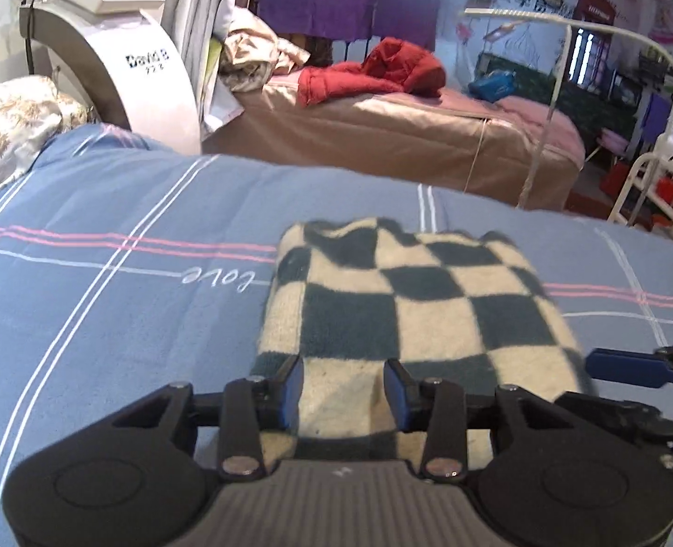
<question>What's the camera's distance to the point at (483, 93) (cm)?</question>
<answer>125.7 cm.</answer>
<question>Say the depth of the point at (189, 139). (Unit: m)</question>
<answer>0.867 m.</answer>
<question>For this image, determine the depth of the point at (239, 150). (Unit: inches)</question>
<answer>41.0 in.</answer>
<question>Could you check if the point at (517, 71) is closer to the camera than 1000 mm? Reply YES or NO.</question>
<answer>NO.</answer>
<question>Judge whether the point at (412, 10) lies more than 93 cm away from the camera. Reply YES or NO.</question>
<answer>YES.</answer>
